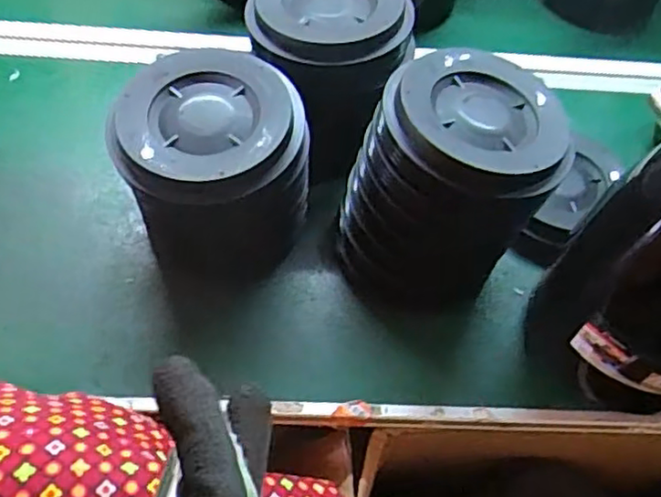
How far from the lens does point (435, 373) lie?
447 mm

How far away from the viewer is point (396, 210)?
0.420 metres

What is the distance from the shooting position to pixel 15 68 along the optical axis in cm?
58.1

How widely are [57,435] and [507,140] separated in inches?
11.56

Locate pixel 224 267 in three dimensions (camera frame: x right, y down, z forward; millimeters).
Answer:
(-80, 14, 482)

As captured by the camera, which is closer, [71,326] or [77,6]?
[71,326]

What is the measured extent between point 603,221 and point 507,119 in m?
0.086

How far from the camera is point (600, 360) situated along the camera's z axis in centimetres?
40.0

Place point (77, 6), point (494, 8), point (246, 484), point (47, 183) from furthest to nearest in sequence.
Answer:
point (77, 6) → point (494, 8) → point (47, 183) → point (246, 484)

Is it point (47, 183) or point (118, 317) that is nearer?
point (118, 317)

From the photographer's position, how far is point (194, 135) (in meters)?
0.400

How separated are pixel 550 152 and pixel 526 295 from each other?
0.148 m

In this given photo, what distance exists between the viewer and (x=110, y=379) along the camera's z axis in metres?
0.423

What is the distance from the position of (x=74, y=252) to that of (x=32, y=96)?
182 millimetres

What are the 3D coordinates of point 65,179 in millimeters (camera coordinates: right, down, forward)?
(-213, -55, 517)

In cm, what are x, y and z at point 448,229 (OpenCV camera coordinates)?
(7.7, -1.2, 41.9)

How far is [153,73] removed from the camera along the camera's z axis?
0.418 metres

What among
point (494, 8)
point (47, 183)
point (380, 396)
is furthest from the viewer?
point (494, 8)

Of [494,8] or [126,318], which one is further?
[494,8]

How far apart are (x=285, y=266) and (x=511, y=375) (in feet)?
0.599

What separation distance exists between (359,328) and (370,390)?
4.8 cm

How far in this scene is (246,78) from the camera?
0.421 meters

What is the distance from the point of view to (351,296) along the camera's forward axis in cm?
48.0
